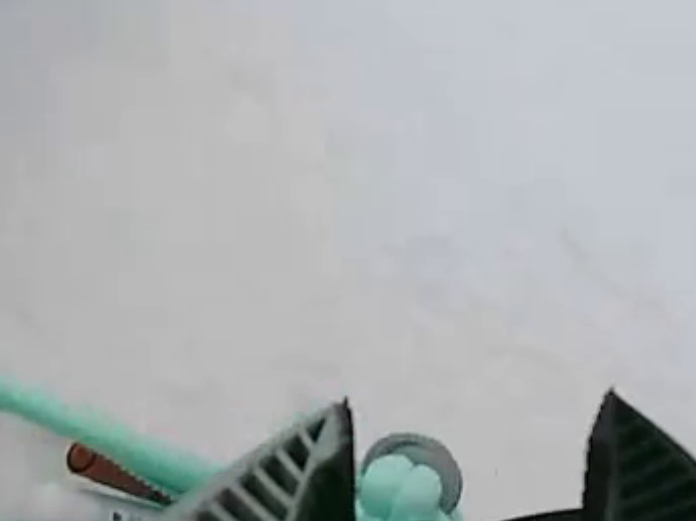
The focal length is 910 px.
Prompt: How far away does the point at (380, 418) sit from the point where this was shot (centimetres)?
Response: 37.8 centimetres from the camera.

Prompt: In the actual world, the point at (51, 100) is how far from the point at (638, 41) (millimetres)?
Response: They're about 315 millimetres apart.

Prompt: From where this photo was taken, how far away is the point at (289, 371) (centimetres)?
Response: It's 38.8 centimetres away.

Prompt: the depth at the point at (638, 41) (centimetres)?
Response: Maybe 50.5 centimetres.

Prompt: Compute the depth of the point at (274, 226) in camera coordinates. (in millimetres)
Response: The point at (274, 226) sits about 428 millimetres away.

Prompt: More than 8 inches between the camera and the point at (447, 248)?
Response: Yep

